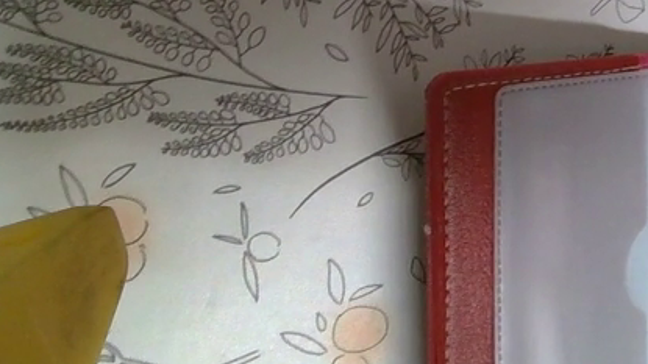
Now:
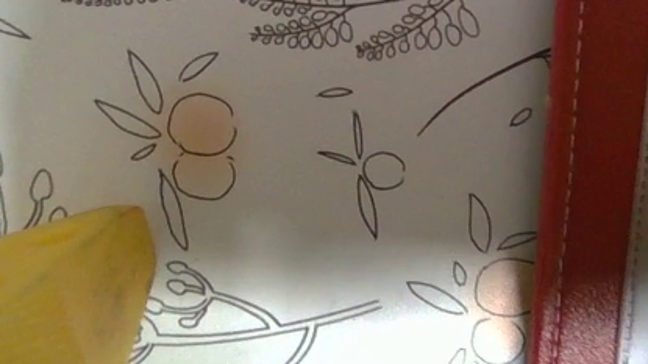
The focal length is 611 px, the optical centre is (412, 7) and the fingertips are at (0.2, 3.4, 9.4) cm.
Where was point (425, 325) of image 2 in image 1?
out of view
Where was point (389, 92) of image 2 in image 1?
[268, 187]
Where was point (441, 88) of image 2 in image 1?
[306, 181]
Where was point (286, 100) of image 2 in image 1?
[189, 197]
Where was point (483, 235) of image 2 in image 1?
[338, 290]
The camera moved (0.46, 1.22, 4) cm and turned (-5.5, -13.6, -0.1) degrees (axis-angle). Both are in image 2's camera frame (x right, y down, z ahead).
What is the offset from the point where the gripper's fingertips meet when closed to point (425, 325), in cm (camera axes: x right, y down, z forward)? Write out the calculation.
Same point in image 1: out of view, so can't triangulate
Estimated depth: about 10.2 cm
Right of the camera = (x - centre x) * depth / focal length = (425 - 412) * 10.2 / 611 = 0.2 cm
Down from the camera = (y - centre y) * depth / focal length = (325 - 7) * 10.2 / 611 = 5.3 cm
From the fingertips = (right, down, depth) - fingertips = (0.2, 5.3, 10.2) - (0.2, 3.4, 9.4) = (0.0, 1.9, 0.8) cm
Between the fingers? no
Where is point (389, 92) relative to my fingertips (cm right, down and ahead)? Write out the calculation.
Same point in image 1: (268, 187)
Lens distortion: small
With the camera's turn undone = (268, 187) rotated by (5.5, 13.6, 0.1) degrees = (417, 121)
Parallax in y = 121 - 92 = 29 px
Pixels from centre = 121 - 7 = 114 px
Depth = (focal length * move down - pixels from centre * move ahead) / parallax = (611 * 1.22 - 114 * 4) / 29 = (745.42 - 456) / 29 = 289.42 / 29 = 10.0 cm
Right of the camera = (x - centre x) * depth / focal length = (389 - 412) * 10.0 / 611 = -0.4 cm
Down from the camera = (y - centre y) * depth / focal length = (92 - 7) * 10.0 / 611 = 1.4 cm
From the fingertips = (right, down, depth) - fingertips = (-0.4, 1.4, 10.0) - (0.2, 3.4, 9.4) = (-0.6, -2.0, 0.6) cm
Between the fingers? maybe
